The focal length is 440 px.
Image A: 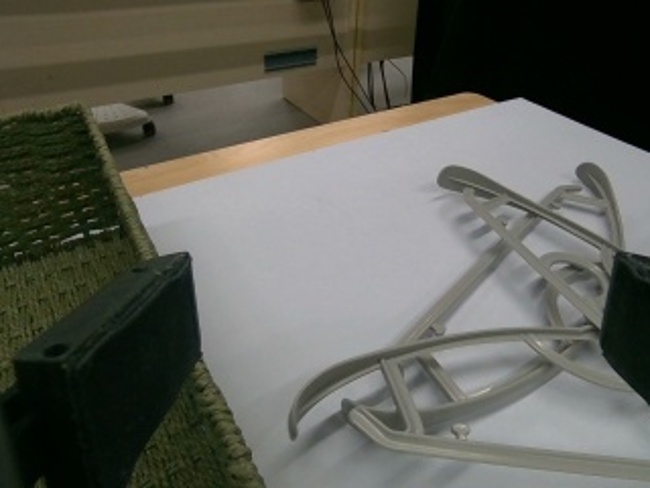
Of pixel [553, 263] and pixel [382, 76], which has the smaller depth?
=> Pixel [553, 263] is the nearer one.
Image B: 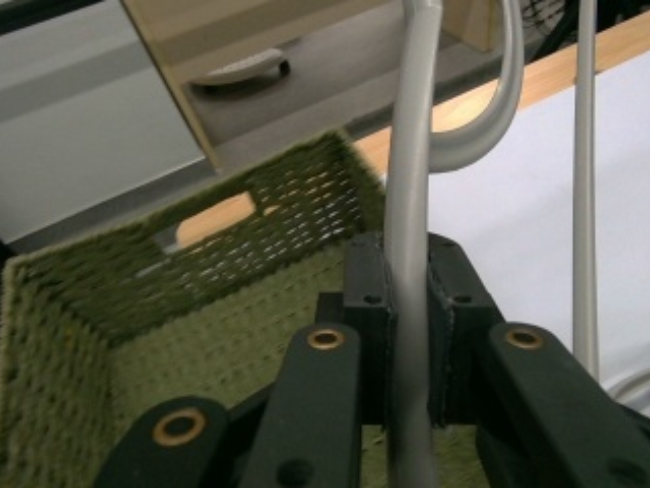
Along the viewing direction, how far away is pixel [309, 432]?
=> Close to 53 mm.
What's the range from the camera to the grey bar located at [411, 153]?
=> The camera is 90 mm from the grey bar located at [411, 153].
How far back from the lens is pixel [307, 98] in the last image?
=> Maybe 1713 mm.
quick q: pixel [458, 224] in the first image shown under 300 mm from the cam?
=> no
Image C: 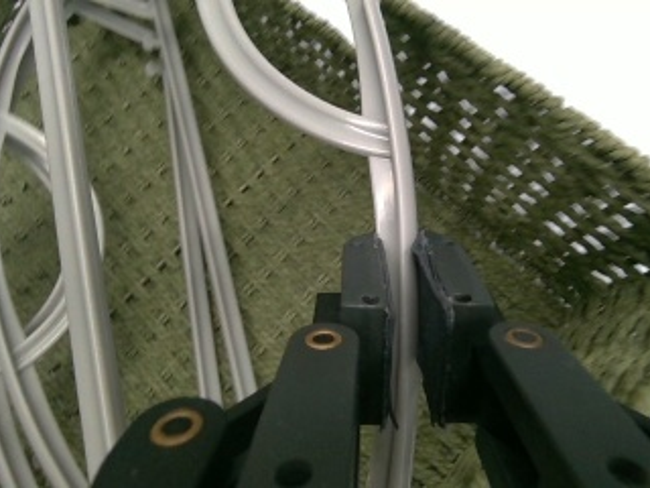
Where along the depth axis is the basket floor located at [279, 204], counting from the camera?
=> About 258 mm.
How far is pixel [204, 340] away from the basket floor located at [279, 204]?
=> Estimated: 86 mm.
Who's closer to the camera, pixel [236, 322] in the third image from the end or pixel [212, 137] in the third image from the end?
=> I'd say pixel [236, 322] in the third image from the end.
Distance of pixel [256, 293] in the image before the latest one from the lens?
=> Its depth is about 393 mm.
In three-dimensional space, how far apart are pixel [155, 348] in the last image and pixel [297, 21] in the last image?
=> Roughly 186 mm.
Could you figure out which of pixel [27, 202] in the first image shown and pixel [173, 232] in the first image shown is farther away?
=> Pixel [173, 232] in the first image shown.
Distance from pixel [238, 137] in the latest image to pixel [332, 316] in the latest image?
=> approx 209 mm
